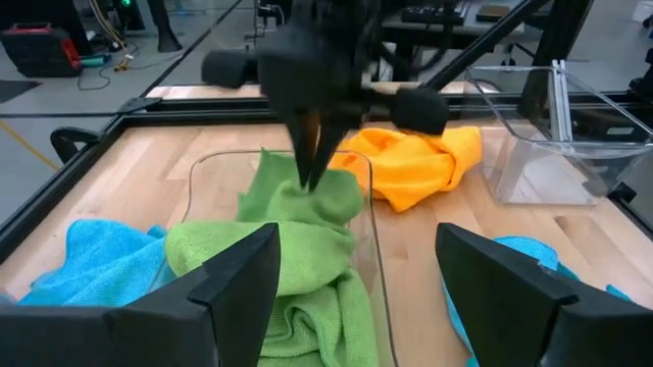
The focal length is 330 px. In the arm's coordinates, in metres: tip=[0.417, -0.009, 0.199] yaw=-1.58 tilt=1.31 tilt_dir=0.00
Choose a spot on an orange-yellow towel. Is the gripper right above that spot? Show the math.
Orange-yellow towel: at (420, 163)
Where the gripper would land: below the image
Error right in the image: about 0.105 m
Error up in the image: about 0.292 m
Image right, in the arm's axes = (cos(yaw), sin(yaw)) = (cos(-1.58), sin(-1.58)) = (-0.009, -1.000)
Image up, in the arm's axes = (-sin(yaw), cos(yaw)) = (1.000, -0.009)
Move = error right * image right + error up * image up = 0.105 * (-0.009, -1.000) + 0.292 * (1.000, -0.009) = (0.291, -0.108) m
New position = tip + move = (0.417, -0.009) + (0.291, -0.108) = (0.708, -0.117) m
Distance to move = sqrt(0.291^2 + (-0.108)^2) = 0.310 m
Lined up (within 0.02 m)? 0.310 >= 0.02, so no
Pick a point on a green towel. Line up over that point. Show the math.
Green towel: at (320, 329)
Where the gripper would land: below the image
Error right in the image: about -0.018 m
Error up in the image: about 0.052 m
Image right, in the arm's axes = (cos(yaw), sin(yaw)) = (cos(-1.58), sin(-1.58)) = (-0.009, -1.000)
Image up, in the arm's axes = (-sin(yaw), cos(yaw)) = (1.000, -0.009)
Move = error right * image right + error up * image up = -0.018 * (-0.009, -1.000) + 0.052 * (1.000, -0.009) = (0.052, 0.018) m
New position = tip + move = (0.417, -0.009) + (0.052, 0.018) = (0.469, 0.009) m
Distance to move = sqrt(0.052^2 + 0.018^2) = 0.055 m
Lined up to begin with (within 0.02 m)? 0.055 >= 0.02, so no
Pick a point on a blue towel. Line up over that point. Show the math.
Blue towel: at (112, 270)
Where the gripper would land: below the image
Error right in the image: about -0.204 m
Error up in the image: about 0.114 m
Image right, in the arm's axes = (cos(yaw), sin(yaw)) = (cos(-1.58), sin(-1.58)) = (-0.009, -1.000)
Image up, in the arm's axes = (-sin(yaw), cos(yaw)) = (1.000, -0.009)
Move = error right * image right + error up * image up = -0.204 * (-0.009, -1.000) + 0.114 * (1.000, -0.009) = (0.116, 0.203) m
New position = tip + move = (0.417, -0.009) + (0.116, 0.203) = (0.533, 0.194) m
Distance to move = sqrt(0.116^2 + 0.203^2) = 0.234 m
Lined up to begin with (within 0.02 m)? 0.234 >= 0.02, so no
